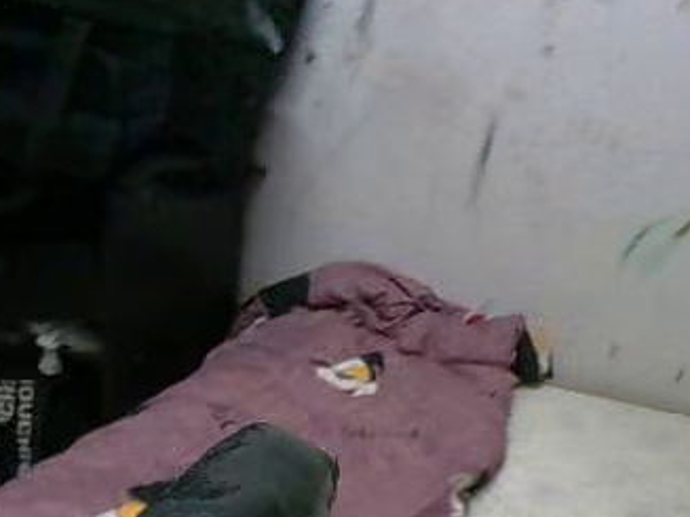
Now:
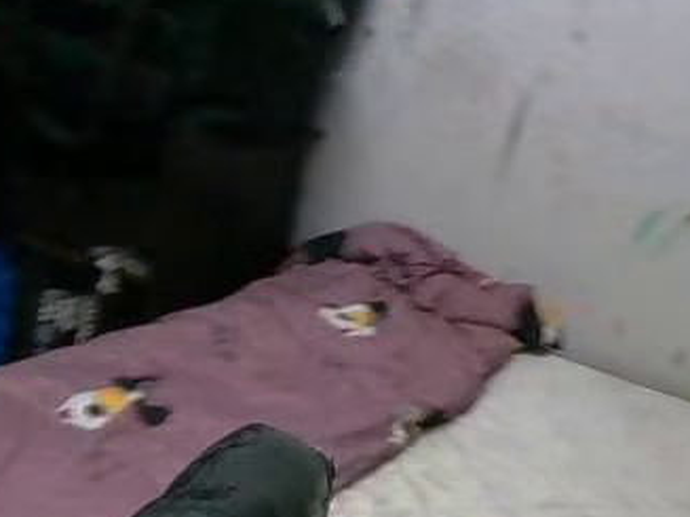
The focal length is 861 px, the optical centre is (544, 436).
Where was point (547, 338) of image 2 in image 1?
[542, 369]
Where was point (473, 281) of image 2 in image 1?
[455, 317]
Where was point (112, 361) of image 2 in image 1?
[116, 468]
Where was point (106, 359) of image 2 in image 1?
[108, 466]
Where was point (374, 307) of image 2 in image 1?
[369, 359]
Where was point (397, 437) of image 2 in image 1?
[458, 511]
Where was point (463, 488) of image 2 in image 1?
out of view
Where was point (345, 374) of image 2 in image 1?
[372, 444]
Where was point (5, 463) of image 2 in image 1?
out of view
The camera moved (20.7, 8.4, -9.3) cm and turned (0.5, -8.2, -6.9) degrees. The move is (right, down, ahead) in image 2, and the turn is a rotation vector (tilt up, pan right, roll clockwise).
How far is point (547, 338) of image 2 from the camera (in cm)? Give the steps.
Match in image 1: (542, 369)
Lens distortion: small
Without the rotation = (542, 369) rotated by (-0.5, 8.2, 6.9) degrees = (673, 384)
Disparity in x = 673 − 547 = 126 px
Pixels from centre = 673 − 544 = 129 px
Depth = (focal length × move right − pixels from centre × move ahead) / disparity = (861 × 20.7 − 129 × (-9.3)) / 126 = (17822.7 − (-1199.7)) / 126 = 19022.4 / 126 = 151.0 cm
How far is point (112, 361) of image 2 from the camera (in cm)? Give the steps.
Match in image 1: (116, 468)
Lens distortion: small
Without the rotation = (116, 468) rotated by (-0.5, 8.2, 6.9) degrees = (259, 432)
Disparity in x = 259 − 112 = 147 px
Pixels from centre = 259 − 544 = -285 px
Depth = (focal length × move right − pixels from centre × move ahead) / disparity = (861 × 20.7 − (-285) × (-9.3)) / 147 = (17822.7 − 2650.5) / 147 = 15172.2 / 147 = 103.2 cm
